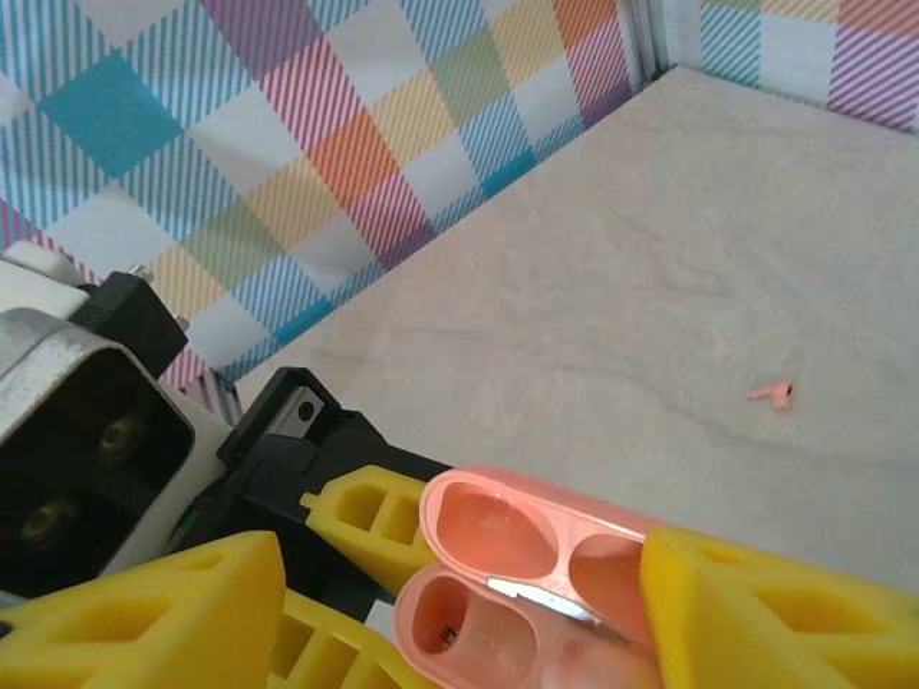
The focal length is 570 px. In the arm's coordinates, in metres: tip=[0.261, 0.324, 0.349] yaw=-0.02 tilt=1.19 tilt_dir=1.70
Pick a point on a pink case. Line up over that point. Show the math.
Pink case: pixel (493, 523)
Where the gripper would land: (493, 589)
Gap right in the picture ≈ 0.002 m
Gap up in the picture ≈ 0.011 m
Picture right, in the arm's axes = (cos(yaw), sin(yaw)) = (cos(-0.02), sin(-0.02)) = (1.000, -0.020)
Picture up, in the arm's axes = (-sin(yaw), cos(yaw)) = (0.020, 1.000)
Move = gap right × picture right + gap up × picture up = 0.002 × (1.000, -0.020) + 0.011 × (0.020, 1.000) = (0.002, 0.011) m
Target = tip + move = (0.261, 0.324) + (0.002, 0.011) = (0.263, 0.335) m
Distance to move = √(0.002² + 0.011²) = 0.011 m
Lined up already (within 0.02 m)? 0.011 < 0.02, so yes
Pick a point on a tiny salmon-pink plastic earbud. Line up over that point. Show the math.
Tiny salmon-pink plastic earbud: pixel (780, 394)
Where the gripper would land: (493, 589)
Gap right in the picture ≈ 0.137 m
Gap up in the picture ≈ 0.212 m
Picture right, in the arm's axes = (cos(yaw), sin(yaw)) = (cos(-0.02), sin(-0.02)) = (1.000, -0.020)
Picture up, in the arm's axes = (-sin(yaw), cos(yaw)) = (0.020, 1.000)
Move = gap right × picture right + gap up × picture up = 0.137 × (1.000, -0.020) + 0.212 × (0.020, 1.000) = (0.141, 0.209) m
Target = tip + move = (0.261, 0.324) + (0.141, 0.209) = (0.402, 0.533) m
Distance to move = √(0.141² + 0.209²) = 0.252 m
Lined up already (within 0.02 m)? 0.252 ≥ 0.02, so no
